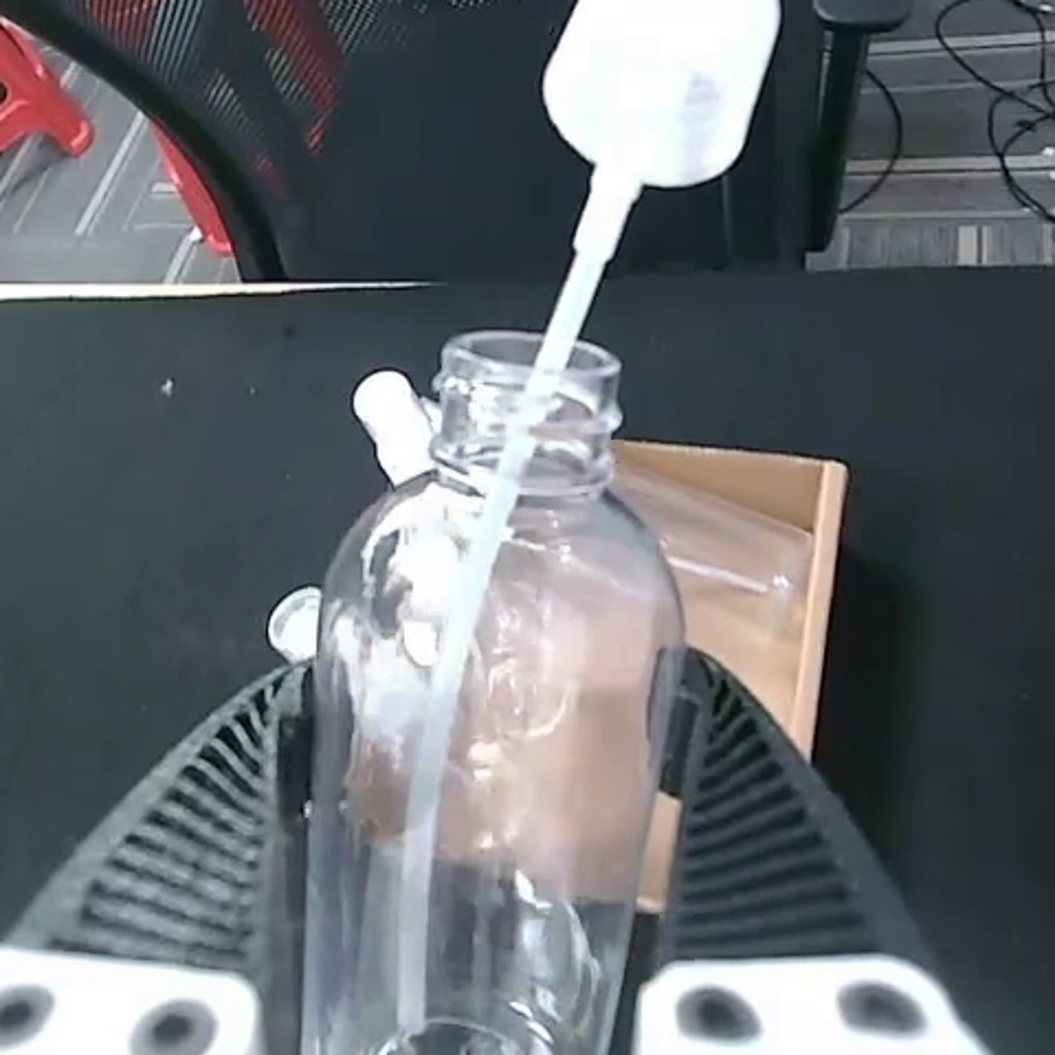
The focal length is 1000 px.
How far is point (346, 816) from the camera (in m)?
0.122
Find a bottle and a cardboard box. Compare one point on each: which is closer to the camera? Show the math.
Bottle: pixel (515, 965), depth ≈ 12.5 cm
Cardboard box: pixel (790, 489), depth ≈ 34.9 cm
Depths: 12.5 < 34.9
Closer to the camera: bottle
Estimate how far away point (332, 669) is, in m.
0.123
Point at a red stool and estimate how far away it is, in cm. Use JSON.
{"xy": [31, 108], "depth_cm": 167.4}
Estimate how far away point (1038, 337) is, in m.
0.379
